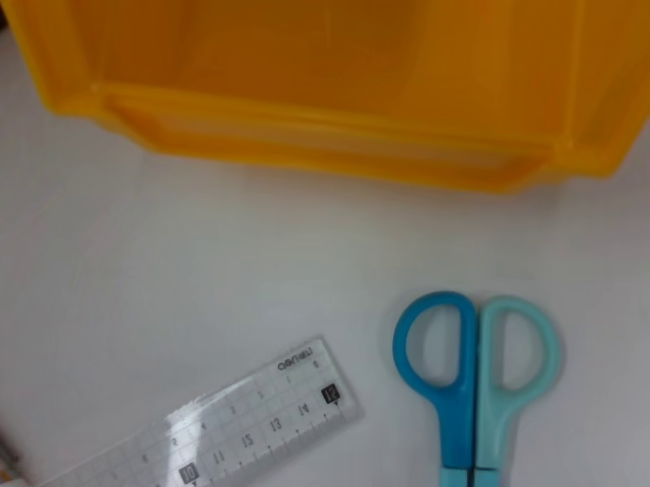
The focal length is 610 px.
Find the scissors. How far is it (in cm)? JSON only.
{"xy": [477, 410], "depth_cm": 19.6}
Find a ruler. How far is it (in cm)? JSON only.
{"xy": [245, 428], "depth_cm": 19.9}
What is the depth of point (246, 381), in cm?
20.1
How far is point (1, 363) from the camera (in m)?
0.203
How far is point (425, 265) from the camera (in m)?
0.206
